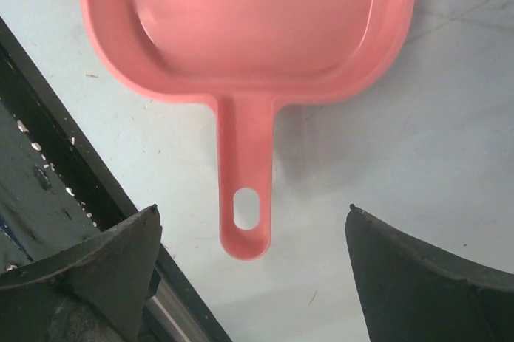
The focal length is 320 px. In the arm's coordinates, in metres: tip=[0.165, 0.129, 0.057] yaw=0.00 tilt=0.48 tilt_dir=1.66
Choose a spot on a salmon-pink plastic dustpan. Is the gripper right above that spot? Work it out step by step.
Salmon-pink plastic dustpan: at (248, 57)
Spot straight below the gripper: (257, 172)
Error right in the image ≈ -0.006 m
Error up in the image ≈ 0.066 m
Image right, in the arm's axes = (cos(yaw), sin(yaw)) = (cos(0.00), sin(0.00)) = (1.000, 0.000)
Image up, in the arm's axes = (-sin(yaw), cos(yaw)) = (0.000, 1.000)
Move = error right × image right + error up × image up = -0.006 × (1.000, 0.000) + 0.066 × (0.000, 1.000) = (-0.006, 0.066) m
Goal = tip + move = (0.165, 0.129) + (-0.006, 0.066) = (0.159, 0.195) m
Distance to move = √((-0.006)² + 0.066²) = 0.066 m
Lined up (within 0.02 m)? 0.066 ≥ 0.02, so no
